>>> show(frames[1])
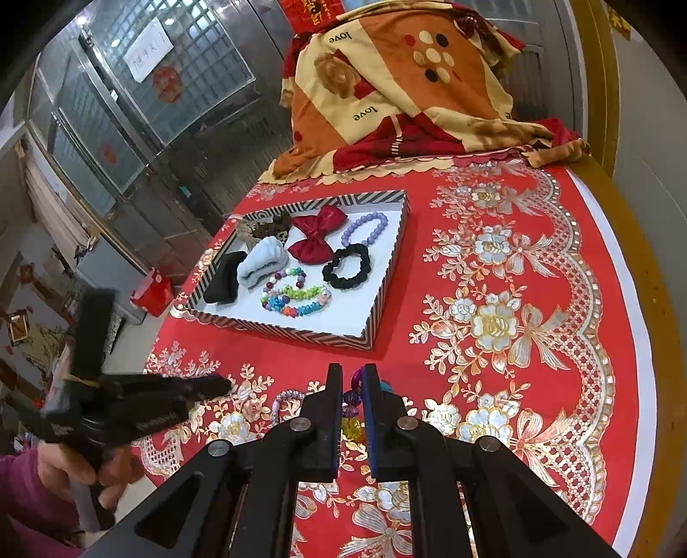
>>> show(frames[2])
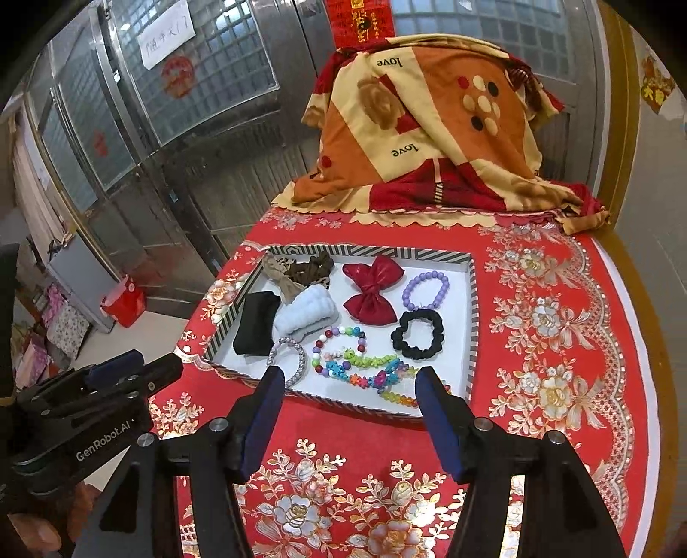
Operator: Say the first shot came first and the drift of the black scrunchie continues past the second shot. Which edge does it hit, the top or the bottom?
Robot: The bottom
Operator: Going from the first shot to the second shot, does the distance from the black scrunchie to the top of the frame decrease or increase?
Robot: Increase
